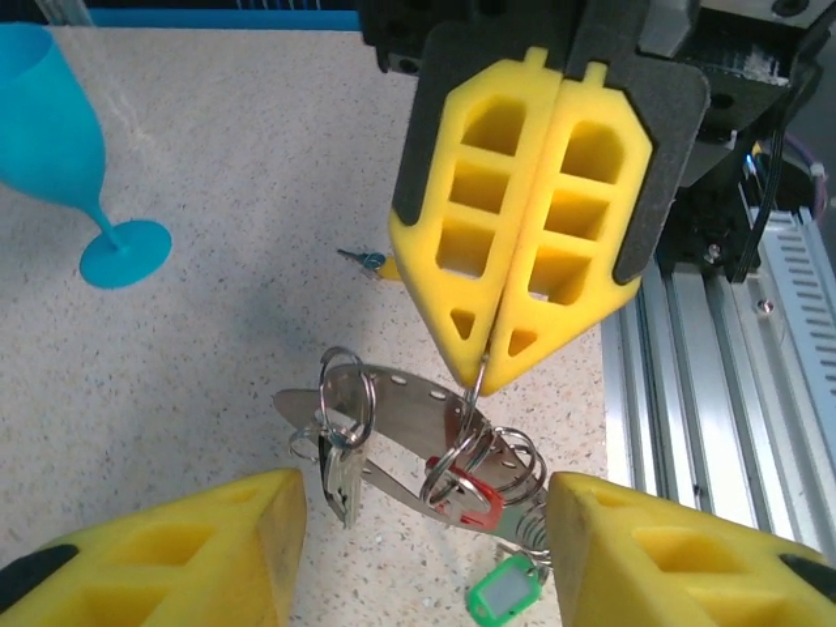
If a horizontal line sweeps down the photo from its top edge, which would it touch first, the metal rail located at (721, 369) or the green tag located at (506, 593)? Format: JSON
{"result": "the metal rail"}
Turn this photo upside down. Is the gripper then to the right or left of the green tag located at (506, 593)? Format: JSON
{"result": "right"}
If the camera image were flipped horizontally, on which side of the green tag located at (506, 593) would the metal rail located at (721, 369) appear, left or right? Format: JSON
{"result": "left"}
